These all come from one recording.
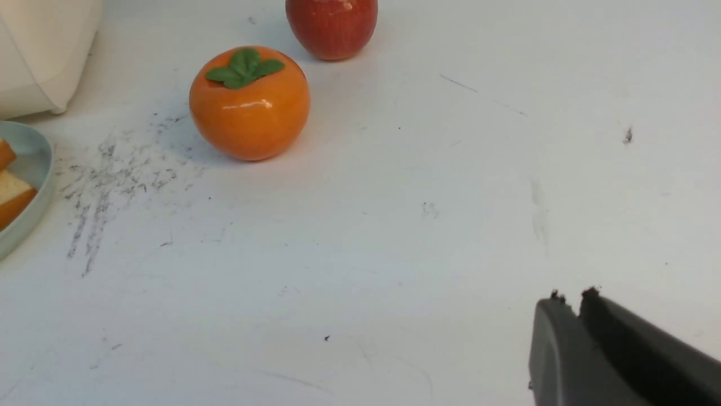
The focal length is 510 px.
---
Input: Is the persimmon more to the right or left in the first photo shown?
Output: left
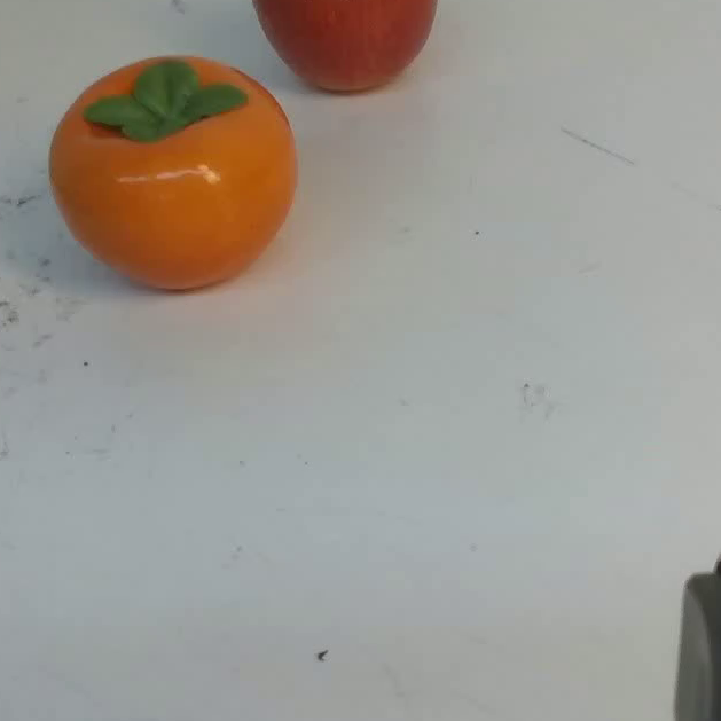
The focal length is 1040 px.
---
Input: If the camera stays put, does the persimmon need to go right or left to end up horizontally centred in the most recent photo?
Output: right
